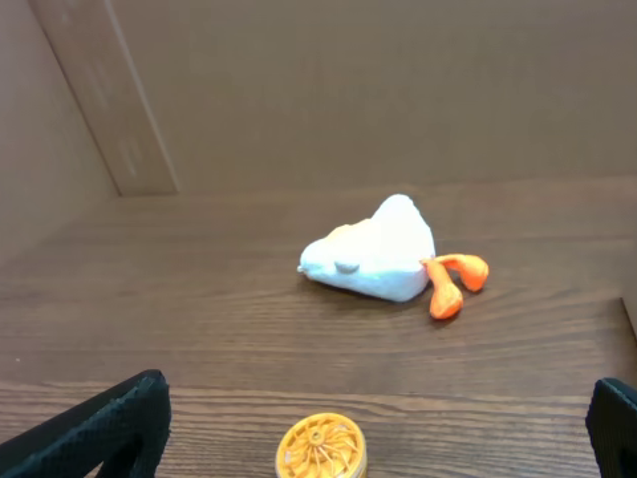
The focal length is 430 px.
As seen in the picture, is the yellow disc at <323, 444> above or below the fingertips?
The yellow disc at <323, 444> appears below the fingertips in the picture.
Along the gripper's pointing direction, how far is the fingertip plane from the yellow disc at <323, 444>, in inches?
About 3.9 in.
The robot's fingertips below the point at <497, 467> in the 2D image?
No.
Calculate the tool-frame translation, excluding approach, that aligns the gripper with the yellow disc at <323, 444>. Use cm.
Move 3.4 cm to the left and 14.1 cm down.
